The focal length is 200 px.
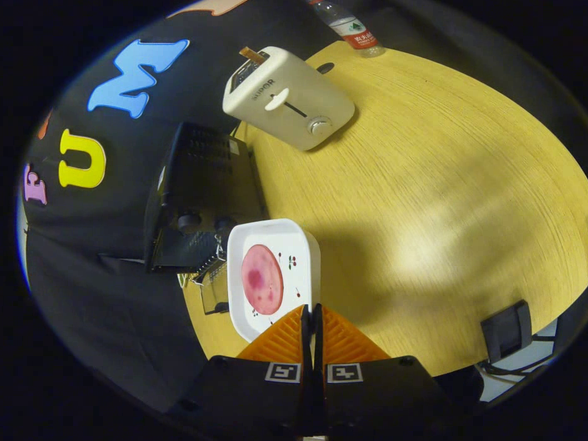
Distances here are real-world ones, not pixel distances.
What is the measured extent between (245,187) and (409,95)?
0.35 m

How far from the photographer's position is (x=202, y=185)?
0.29 metres

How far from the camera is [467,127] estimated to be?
15.4 centimetres

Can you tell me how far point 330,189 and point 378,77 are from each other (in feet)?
0.93

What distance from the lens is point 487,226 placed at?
0.13m

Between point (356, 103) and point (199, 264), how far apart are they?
0.55 metres

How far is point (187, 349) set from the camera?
1.937 feet

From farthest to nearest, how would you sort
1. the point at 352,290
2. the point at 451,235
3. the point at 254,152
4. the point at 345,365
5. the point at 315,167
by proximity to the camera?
the point at 254,152 → the point at 315,167 → the point at 352,290 → the point at 451,235 → the point at 345,365

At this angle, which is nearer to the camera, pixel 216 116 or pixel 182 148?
pixel 182 148

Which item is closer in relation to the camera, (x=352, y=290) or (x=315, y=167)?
(x=352, y=290)

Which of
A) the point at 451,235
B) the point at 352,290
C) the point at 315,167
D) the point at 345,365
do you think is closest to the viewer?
the point at 345,365

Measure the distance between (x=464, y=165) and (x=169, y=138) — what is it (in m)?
0.81

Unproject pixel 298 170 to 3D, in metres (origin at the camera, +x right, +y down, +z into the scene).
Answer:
(0.007, -0.099, 0.341)

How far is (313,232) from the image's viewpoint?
0.29 metres

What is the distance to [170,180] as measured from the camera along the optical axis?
24.7 centimetres

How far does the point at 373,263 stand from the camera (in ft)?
0.71

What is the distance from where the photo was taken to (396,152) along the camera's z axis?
0.739 ft

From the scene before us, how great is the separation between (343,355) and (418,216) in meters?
0.18

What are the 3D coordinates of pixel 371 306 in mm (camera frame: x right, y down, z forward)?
(88, 116, 203)

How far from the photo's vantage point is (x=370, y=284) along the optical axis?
211 millimetres

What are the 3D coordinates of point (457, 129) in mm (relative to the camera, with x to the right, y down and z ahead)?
(204, -138, 165)

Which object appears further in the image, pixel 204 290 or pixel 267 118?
pixel 204 290

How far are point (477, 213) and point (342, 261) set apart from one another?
176mm
